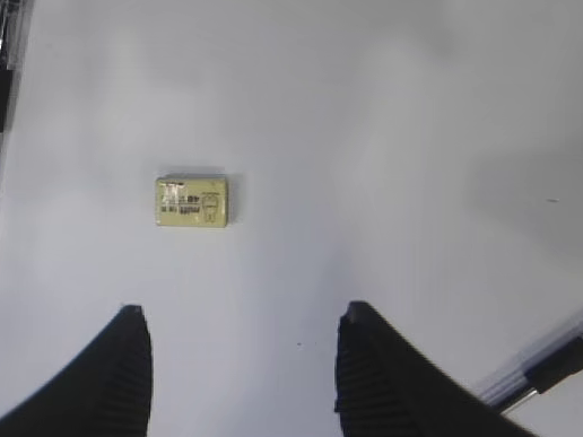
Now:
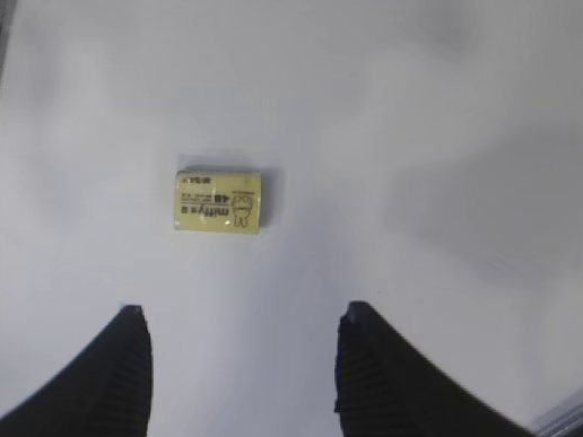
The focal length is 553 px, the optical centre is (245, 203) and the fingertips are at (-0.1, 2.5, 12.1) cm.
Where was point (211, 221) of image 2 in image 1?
[186, 218]
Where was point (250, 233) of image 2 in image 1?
[218, 227]
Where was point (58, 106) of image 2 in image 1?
[60, 130]
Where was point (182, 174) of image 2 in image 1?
[160, 180]
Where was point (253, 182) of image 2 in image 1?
[218, 184]
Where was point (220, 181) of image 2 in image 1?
[192, 184]
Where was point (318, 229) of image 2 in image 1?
[277, 224]
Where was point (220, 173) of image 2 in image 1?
[191, 178]
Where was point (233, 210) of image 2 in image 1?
[203, 208]
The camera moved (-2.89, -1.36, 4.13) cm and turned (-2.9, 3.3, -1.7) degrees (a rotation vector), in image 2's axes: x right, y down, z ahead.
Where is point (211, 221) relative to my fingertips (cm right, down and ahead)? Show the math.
Same point in image 1: (186, 218)
Lens distortion: small
Without the rotation = (186, 218) rotated by (2.9, -3.3, 1.7) degrees = (154, 188)
Shift in x = 154 - 211 = -57 px
Pixels from centre = 154 - 245 = -91 px
Depth = (focal length × move right - pixels from centre × move ahead) / shift = (553 × (-2.89) - (-91) × 4.13) / (-57) = (-1598.17 - (-375.83)) / (-57) = -1222.34 / (-57) = 21.4 cm
Right of the camera = (x - centre x) × depth / focal length = (211 - 245) × 21.4 / 553 = -1.3 cm
Down from the camera = (y - centre y) × depth / focal length = (221 - 203) × 21.4 / 553 = 0.7 cm
Offset = (right, down, depth) - fingertips = (-1.3, 0.7, 21.4) - (-0.1, 2.5, 12.1) = (-1.2, -1.8, 9.3) cm
Would closing now pinch that exact spot? no
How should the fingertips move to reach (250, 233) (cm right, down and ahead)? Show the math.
Same point in image 1: (218, 227)
Lens distortion: small
Without the rotation = (218, 227) rotated by (2.9, -3.3, 1.7) degrees = (186, 198)
Shift in x = 186 - 250 = -64 px
Pixels from centre = 186 - 245 = -59 px
Depth = (focal length × move right - pixels from centre × move ahead) / shift = (553 × (-2.89) - (-59) × 4.13) / (-64) = (-1598.17 - (-243.67)) / (-64) = -1354.5 / (-64) = 21.2 cm
Right of the camera = (x - centre x) × depth / focal length = (250 - 245) × 21.2 / 553 = 0.2 cm
Down from the camera = (y - centre y) × depth / focal length = (233 - 203) × 21.2 / 553 = 1.2 cm
Offset = (right, down, depth) - fingertips = (0.2, 1.2, 21.2) - (-0.1, 2.5, 12.1) = (0.3, -1.3, 9.1) cm
Would closing now pinch that exact spot? no
